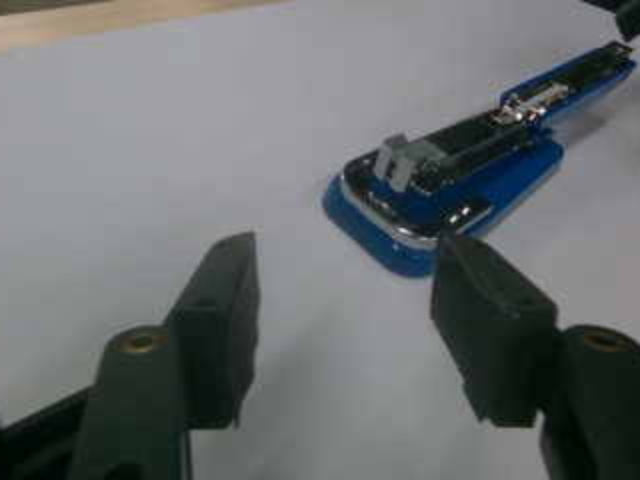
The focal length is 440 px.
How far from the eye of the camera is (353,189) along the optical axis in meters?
0.175

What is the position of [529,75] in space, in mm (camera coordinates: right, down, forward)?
(149, -118, 315)

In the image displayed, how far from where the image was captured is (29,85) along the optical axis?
0.219m

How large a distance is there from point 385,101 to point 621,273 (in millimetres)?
150

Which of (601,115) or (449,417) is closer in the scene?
(449,417)

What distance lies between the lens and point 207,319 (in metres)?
0.070

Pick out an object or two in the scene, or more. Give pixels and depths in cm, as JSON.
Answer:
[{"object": "stapler", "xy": [469, 171], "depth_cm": 18.0}]

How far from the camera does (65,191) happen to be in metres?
0.174

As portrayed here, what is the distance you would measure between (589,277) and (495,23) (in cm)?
28.2

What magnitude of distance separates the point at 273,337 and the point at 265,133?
0.382 ft

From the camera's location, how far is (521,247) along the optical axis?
0.623 ft

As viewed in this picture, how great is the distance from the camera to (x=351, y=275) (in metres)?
0.167

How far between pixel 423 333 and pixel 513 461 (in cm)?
4.6

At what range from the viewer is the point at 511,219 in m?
0.202

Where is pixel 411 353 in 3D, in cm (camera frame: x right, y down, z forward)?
(3.1, 3.8, 14.7)

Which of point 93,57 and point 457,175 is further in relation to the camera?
point 93,57

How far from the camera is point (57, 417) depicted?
6.2 centimetres

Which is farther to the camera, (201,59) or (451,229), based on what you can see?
(201,59)
